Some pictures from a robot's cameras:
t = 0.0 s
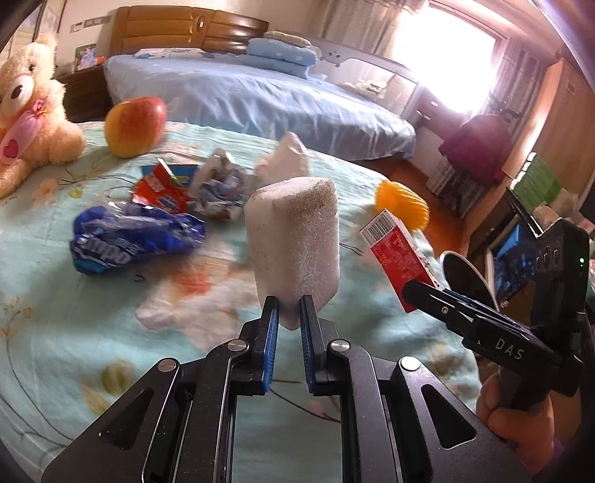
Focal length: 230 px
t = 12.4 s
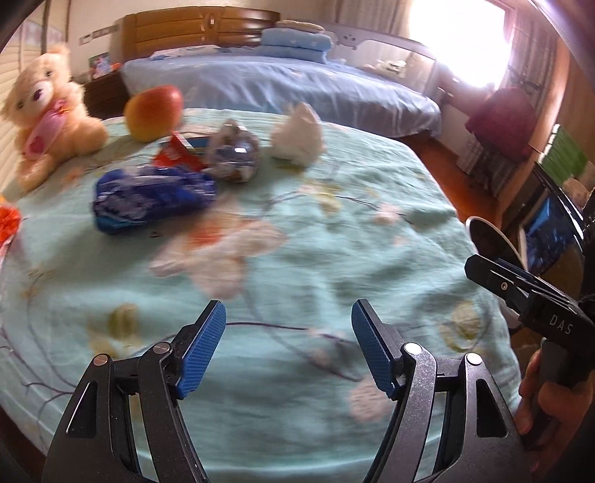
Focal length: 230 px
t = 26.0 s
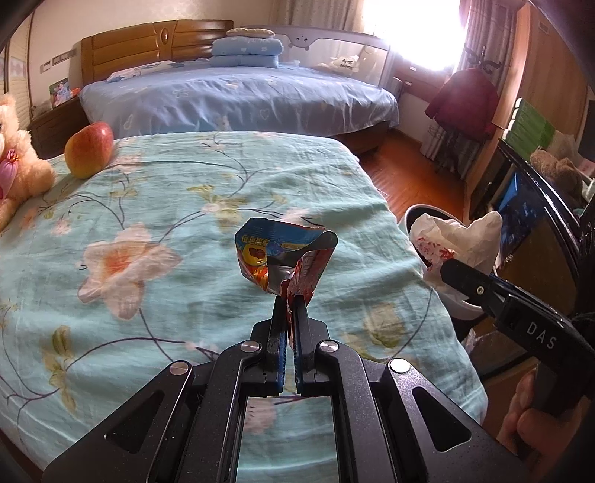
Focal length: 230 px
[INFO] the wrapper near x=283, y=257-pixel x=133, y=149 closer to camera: the wrapper near x=283, y=257
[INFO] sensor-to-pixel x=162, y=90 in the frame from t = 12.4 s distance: 226 mm
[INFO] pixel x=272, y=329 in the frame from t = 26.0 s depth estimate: 92 mm
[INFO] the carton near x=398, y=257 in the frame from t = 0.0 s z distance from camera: 167 mm
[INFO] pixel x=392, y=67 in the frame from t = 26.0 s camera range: 1250 mm
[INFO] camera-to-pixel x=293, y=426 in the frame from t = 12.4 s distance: 96 mm
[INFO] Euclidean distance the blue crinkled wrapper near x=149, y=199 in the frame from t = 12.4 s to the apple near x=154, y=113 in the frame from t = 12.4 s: 178 mm
